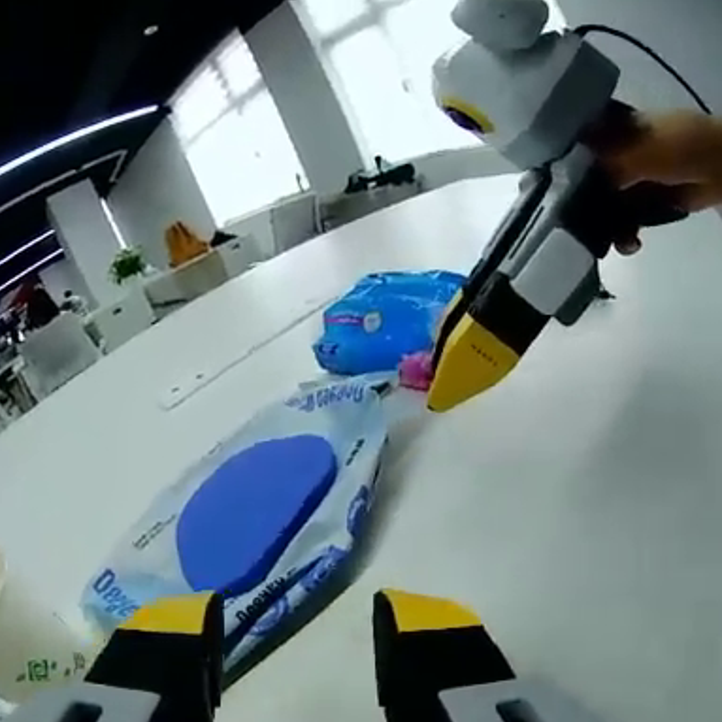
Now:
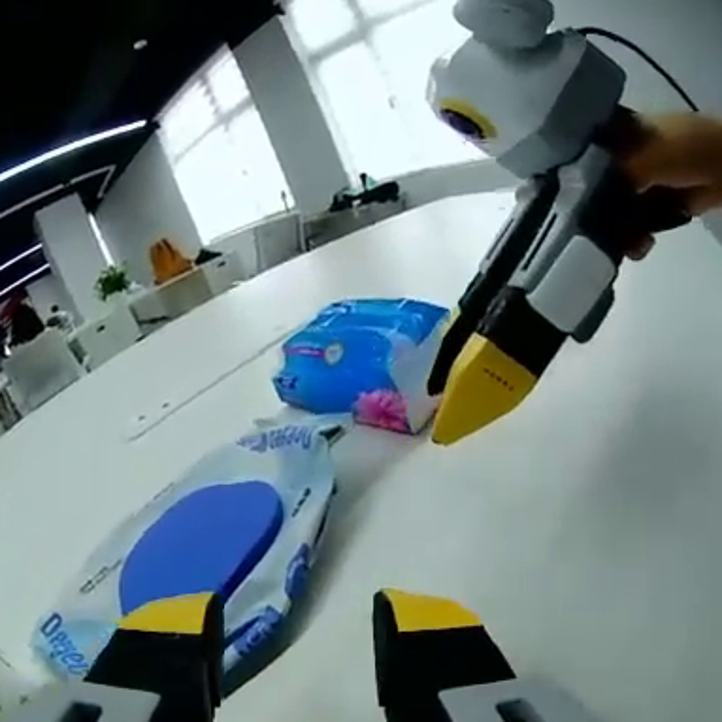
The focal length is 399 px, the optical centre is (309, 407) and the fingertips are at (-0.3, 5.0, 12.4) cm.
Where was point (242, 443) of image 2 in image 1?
[289, 404]
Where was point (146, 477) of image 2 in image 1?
[190, 440]
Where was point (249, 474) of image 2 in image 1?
[300, 429]
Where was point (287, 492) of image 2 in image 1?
[340, 444]
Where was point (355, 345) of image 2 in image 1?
[393, 313]
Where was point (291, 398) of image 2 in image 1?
[331, 364]
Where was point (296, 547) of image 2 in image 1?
[356, 489]
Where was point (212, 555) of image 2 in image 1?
[270, 503]
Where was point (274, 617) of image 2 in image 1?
[338, 554]
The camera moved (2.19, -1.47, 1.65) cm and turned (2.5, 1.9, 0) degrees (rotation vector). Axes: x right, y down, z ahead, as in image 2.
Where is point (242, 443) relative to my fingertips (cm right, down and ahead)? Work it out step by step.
Same point in image 1: (289, 404)
Lens distortion: small
With the camera's turn undone = (289, 404) rotated by (-2.5, -1.9, 0) degrees = (276, 421)
Disparity in x = 276 - 242 = 34 px
Pixels from centre = 276 - 309 = -33 px
Depth = (focal length · move right - pixels from centre · move ahead) / disparity = (399 · 2.19 - (-33) · 1.65) / 34 = (873.81 - (-54.45)) / 34 = 928.26 / 34 = 27.3 cm
Right of the camera = (x - centre x) · depth / focal length = (242 - 309) · 27.3 / 399 = -4.6 cm
Down from the camera = (y - centre y) · depth / focal length = (443 - 407) · 27.3 / 399 = 2.5 cm
From the fingertips = (right, down, depth) - fingertips = (-4.6, 2.5, 27.3) - (-0.3, 5.0, 12.4) = (-4.3, -2.5, 14.9) cm
Is that point where the fingertips would close? no
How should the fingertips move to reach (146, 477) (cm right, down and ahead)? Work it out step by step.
Same point in image 1: (190, 440)
Lens distortion: too large to triangulate
Estimated depth ≈ 32.4 cm
Right of the camera ≈ -14.2 cm
Down from the camera ≈ 6.1 cm
From the fingertips = (right, down, depth) - fingertips = (-14.2, 6.1, 32.4) - (-0.3, 5.0, 12.4) = (-13.9, 1.1, 20.0) cm
Is that point where the fingertips would close? no
